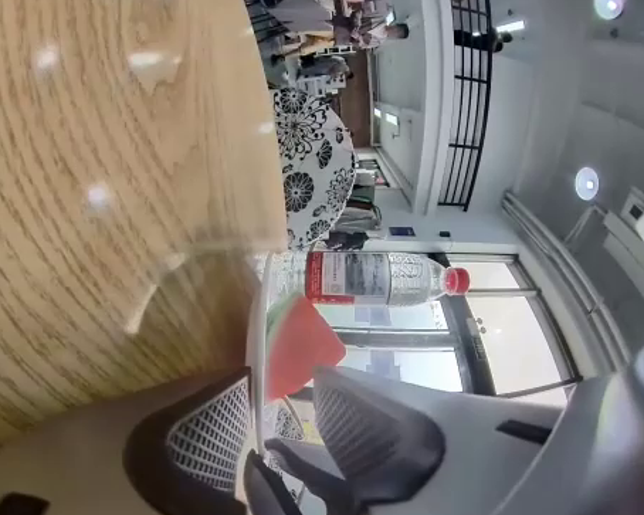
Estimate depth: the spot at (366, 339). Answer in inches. About 104 inches
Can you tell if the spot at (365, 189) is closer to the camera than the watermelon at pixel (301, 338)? Nope
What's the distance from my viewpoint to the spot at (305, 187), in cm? About 51 centimeters
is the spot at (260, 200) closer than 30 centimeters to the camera Yep
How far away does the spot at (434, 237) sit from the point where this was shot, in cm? About 350 centimeters
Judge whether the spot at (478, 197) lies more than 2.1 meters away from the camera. Yep
